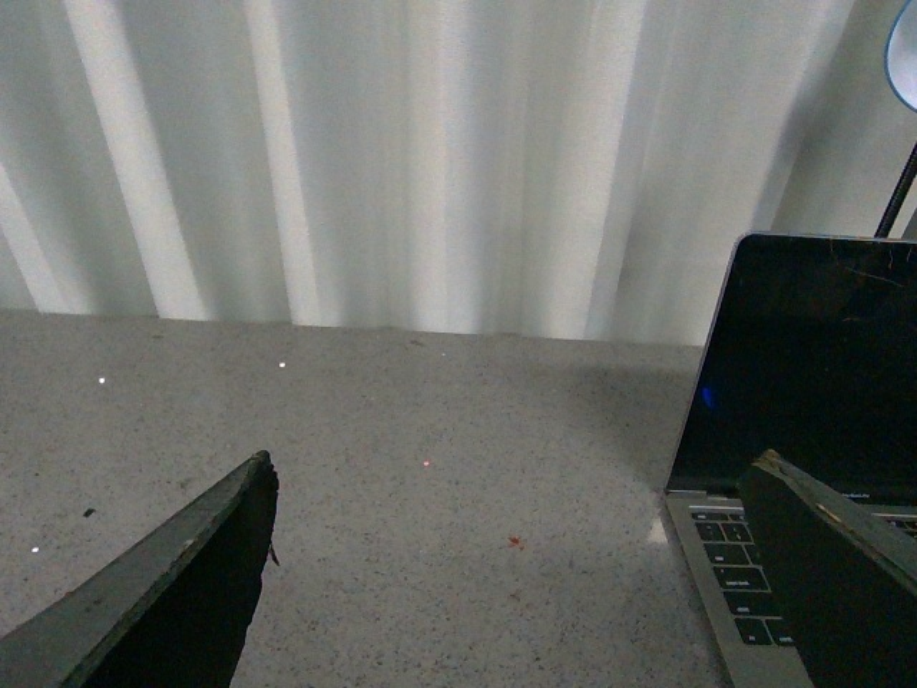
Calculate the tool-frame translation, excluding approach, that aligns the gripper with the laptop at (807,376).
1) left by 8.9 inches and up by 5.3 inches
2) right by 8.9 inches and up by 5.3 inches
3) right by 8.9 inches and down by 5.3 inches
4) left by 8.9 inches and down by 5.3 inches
3) right by 8.9 inches and down by 5.3 inches
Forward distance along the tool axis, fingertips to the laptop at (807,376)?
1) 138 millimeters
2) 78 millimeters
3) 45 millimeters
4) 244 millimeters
4) 244 millimeters
